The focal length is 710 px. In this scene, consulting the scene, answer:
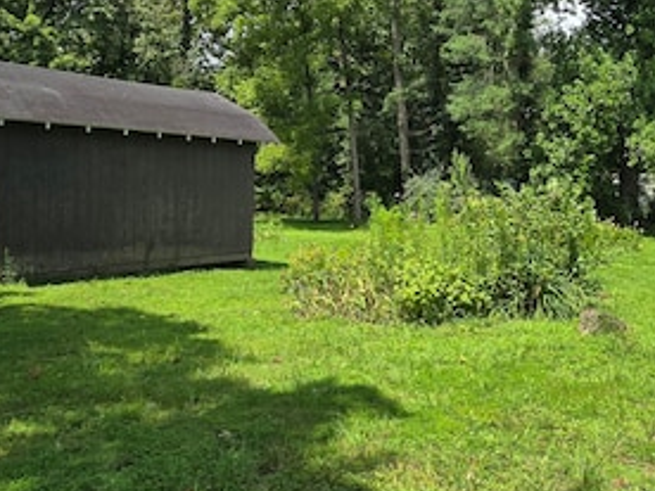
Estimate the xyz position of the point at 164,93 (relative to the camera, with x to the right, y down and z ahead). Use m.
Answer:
(-3.12, -3.04, 14.48)

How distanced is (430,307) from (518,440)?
336 centimetres

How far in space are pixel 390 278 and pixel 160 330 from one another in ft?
8.28

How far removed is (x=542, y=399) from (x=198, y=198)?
30.3ft

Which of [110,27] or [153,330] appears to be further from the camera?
[110,27]

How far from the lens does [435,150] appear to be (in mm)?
28497

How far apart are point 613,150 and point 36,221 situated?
18.1 meters

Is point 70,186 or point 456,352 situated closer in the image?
point 456,352

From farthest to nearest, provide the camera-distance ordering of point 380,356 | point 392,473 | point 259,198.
point 259,198 > point 380,356 > point 392,473

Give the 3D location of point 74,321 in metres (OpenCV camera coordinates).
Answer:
(-2.68, 0.80, 8.25)

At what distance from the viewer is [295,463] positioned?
4.16 m

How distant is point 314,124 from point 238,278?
44.5ft

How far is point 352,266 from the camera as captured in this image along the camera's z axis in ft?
28.8

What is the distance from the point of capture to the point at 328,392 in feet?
17.9

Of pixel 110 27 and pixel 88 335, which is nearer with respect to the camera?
pixel 88 335

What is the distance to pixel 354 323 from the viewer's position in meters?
7.77

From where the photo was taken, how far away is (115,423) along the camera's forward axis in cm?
488

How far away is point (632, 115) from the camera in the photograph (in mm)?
21514

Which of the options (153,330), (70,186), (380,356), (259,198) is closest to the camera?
(380,356)

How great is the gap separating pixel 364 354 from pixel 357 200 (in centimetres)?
1962

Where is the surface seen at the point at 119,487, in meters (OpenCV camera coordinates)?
(-1.02, 1.22, 3.87)

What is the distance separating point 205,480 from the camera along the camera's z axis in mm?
3932

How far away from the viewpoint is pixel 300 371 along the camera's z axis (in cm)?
605
